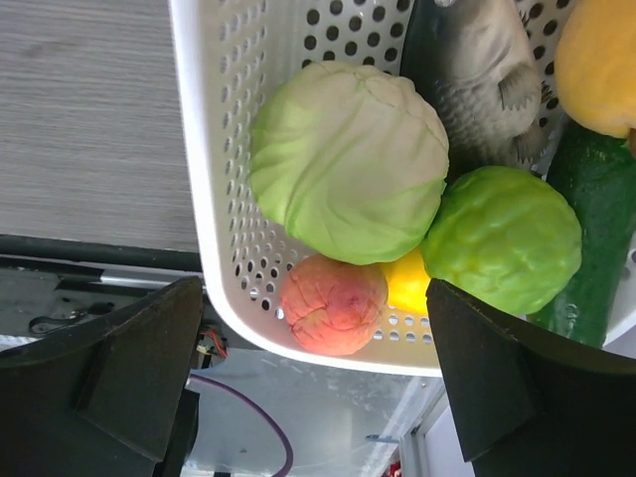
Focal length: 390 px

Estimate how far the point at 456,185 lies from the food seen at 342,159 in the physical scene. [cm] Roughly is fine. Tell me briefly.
Estimated: 7 centimeters.
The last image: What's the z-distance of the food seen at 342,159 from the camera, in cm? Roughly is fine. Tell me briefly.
Depth: 15 centimeters.
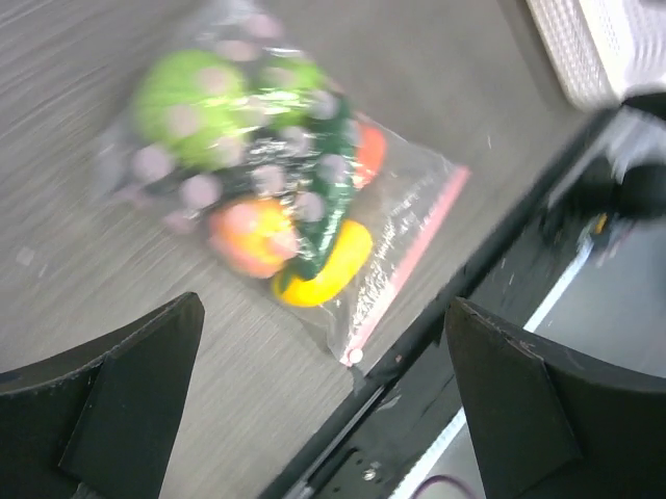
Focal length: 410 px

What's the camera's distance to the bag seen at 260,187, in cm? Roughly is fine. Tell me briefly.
Around 35 centimeters.
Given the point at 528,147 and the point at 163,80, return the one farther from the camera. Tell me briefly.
Probably the point at 528,147.
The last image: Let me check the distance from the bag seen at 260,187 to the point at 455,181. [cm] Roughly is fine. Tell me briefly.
About 24 centimeters, straight-line.
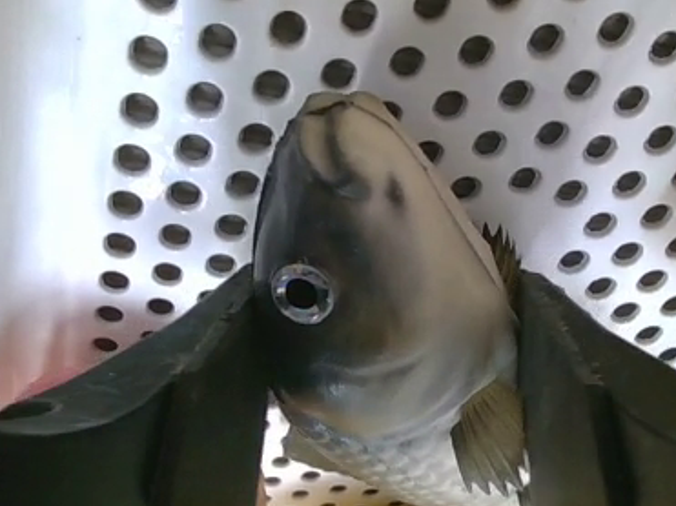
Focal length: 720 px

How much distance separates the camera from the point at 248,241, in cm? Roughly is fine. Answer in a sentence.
I'd estimate 16 centimeters.
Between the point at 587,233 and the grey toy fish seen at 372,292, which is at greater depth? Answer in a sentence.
The point at 587,233 is the more distant one.
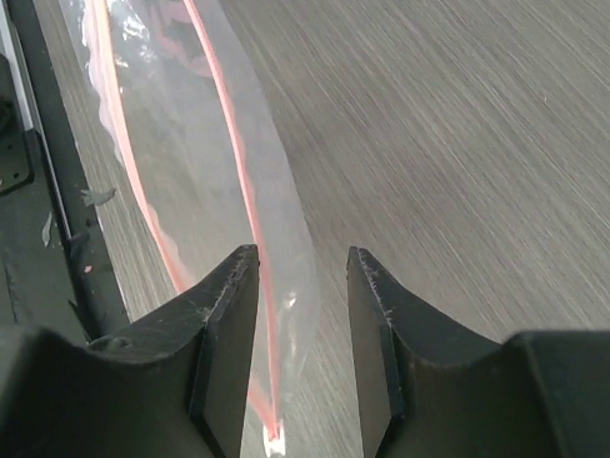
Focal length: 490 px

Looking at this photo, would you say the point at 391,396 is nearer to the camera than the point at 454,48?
yes
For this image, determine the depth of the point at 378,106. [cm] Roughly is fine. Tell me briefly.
Around 48 centimeters.
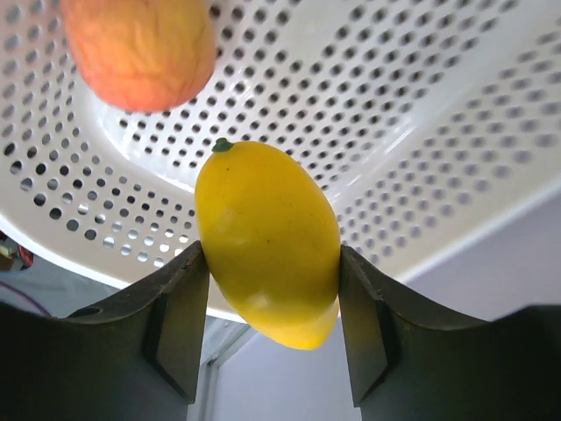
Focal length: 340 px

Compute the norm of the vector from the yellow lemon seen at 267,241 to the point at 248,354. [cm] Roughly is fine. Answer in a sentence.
My estimate is 37 centimeters.
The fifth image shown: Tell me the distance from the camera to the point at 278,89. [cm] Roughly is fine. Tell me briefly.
Maybe 21 centimeters.
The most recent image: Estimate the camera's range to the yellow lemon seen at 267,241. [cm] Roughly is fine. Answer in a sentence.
The depth is 12 centimeters.
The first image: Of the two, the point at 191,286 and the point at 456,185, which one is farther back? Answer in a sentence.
The point at 456,185 is the farther one.
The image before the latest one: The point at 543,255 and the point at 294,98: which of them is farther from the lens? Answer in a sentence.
I'd go with the point at 294,98.
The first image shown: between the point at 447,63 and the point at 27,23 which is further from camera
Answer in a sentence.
I think the point at 27,23.
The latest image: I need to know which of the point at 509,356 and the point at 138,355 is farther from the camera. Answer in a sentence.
It's the point at 138,355.
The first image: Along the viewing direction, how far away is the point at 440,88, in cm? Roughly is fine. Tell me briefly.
Around 17 centimeters.
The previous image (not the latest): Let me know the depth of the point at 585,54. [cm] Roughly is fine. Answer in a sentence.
The depth is 46 centimeters.
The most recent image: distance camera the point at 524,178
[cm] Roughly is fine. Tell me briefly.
Roughly 17 centimeters from the viewpoint.
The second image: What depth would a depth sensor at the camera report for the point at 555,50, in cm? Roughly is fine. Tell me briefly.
Around 59 centimeters.
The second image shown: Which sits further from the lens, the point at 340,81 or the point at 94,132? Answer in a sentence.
That would be the point at 340,81.
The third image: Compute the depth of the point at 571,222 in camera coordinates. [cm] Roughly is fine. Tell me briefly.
Roughly 15 centimeters.
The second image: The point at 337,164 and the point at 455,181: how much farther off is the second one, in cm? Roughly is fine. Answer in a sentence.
The gap is 11 centimeters.
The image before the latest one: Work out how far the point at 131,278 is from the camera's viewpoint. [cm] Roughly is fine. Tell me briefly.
Roughly 46 centimeters from the viewpoint.
